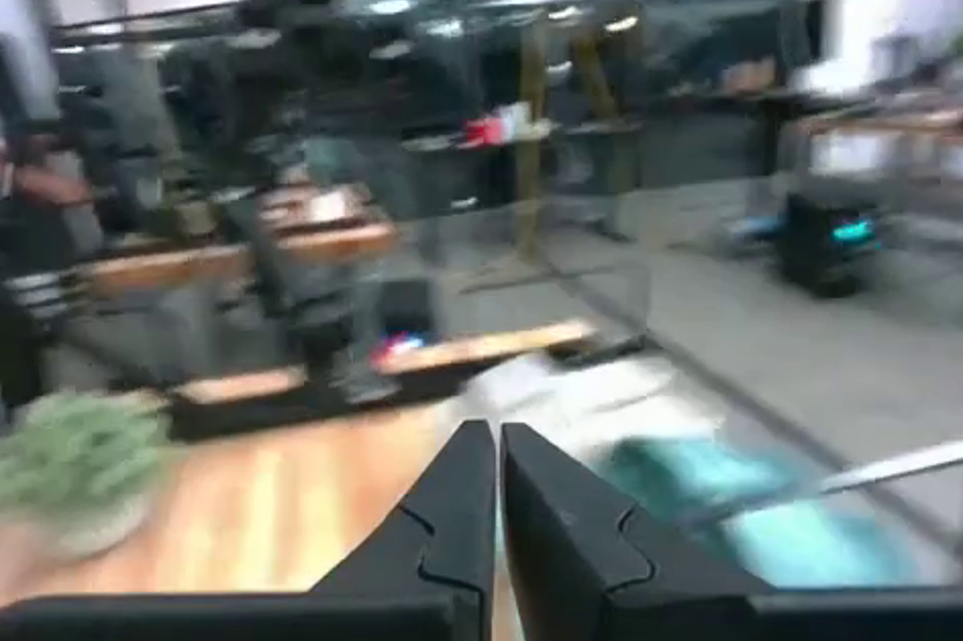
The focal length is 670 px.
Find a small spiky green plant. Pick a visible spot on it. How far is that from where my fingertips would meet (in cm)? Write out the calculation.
Where the fingertips would meet: at (510, 445), depth ≈ 10.9 cm
Small spiky green plant: at (86, 452), depth ≈ 56.3 cm
Forward = object depth − fingertip depth = 56.3 − 10.9 = 45.4 cm
Right of the fingertips ≈ -31.8 cm
Down from the fingertips ≈ 8.4 cm
Total distance = √(forward² + right² + down²) = √(45.4² + (-31.8)² + 8.4²) = 56.1 cm
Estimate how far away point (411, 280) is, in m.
2.491
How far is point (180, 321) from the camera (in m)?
1.842
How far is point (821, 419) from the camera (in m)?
2.234
